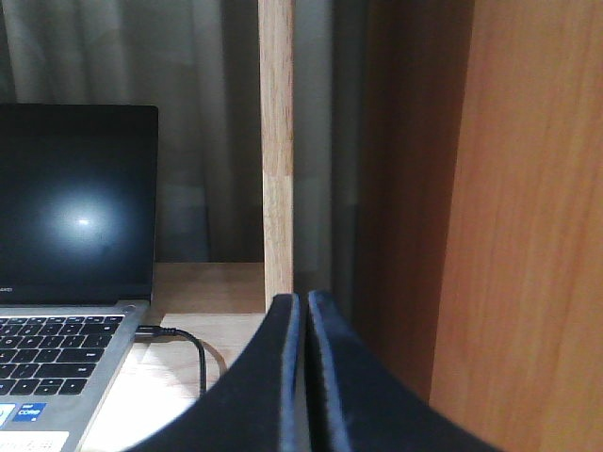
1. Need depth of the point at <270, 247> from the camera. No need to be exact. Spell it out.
Twenty-nine centimetres
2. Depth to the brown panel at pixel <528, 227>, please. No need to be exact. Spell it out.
Thirty-two centimetres
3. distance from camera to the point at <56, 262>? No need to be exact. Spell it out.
Forty-nine centimetres
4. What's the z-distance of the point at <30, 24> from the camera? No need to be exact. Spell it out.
Fifty-eight centimetres
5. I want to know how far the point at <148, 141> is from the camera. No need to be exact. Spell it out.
Fifty-two centimetres
